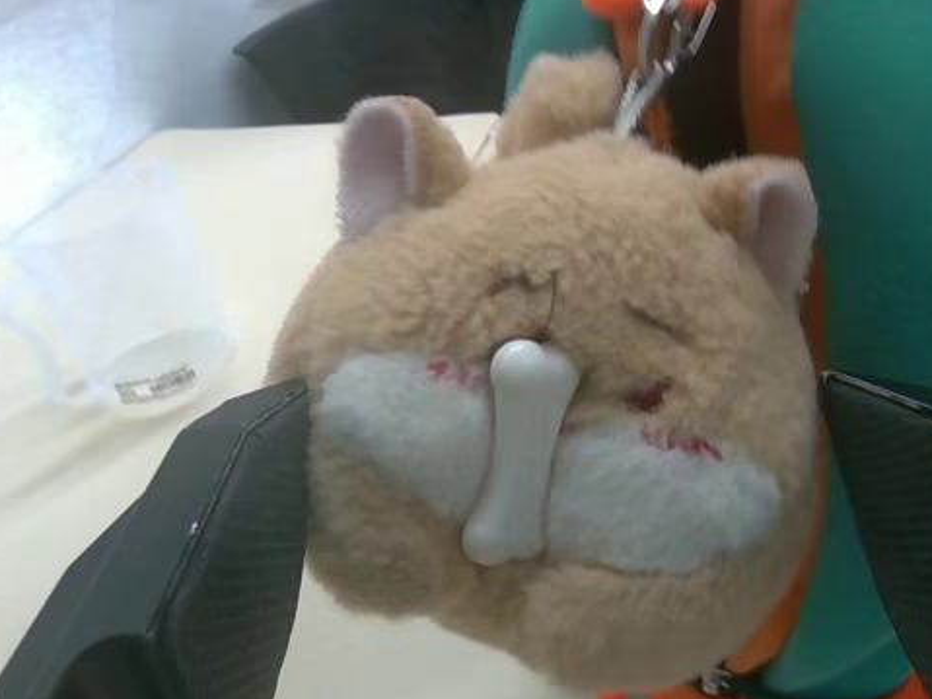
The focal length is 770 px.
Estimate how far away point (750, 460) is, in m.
0.087
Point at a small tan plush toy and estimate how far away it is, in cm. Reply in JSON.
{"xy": [541, 337], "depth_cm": 8.8}
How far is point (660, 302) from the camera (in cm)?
8.7
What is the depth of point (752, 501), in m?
0.087
